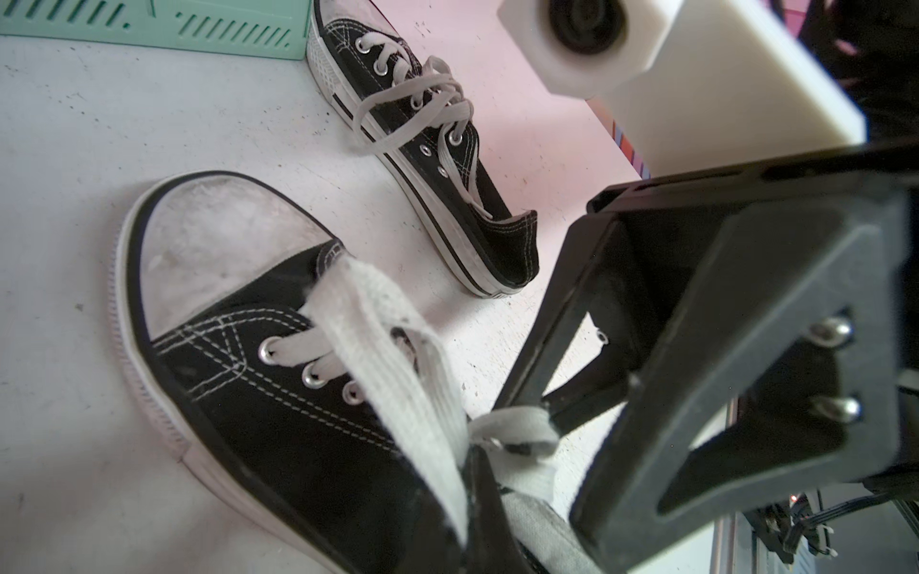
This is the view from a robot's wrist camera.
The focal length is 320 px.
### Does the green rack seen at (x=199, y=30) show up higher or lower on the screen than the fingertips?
Higher.

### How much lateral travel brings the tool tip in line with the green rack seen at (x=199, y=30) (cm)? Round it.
Left 15 cm.

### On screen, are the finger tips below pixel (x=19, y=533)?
No.

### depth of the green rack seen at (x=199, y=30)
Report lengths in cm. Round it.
Approx. 18 cm.

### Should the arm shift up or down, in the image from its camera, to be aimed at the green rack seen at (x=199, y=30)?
Up.

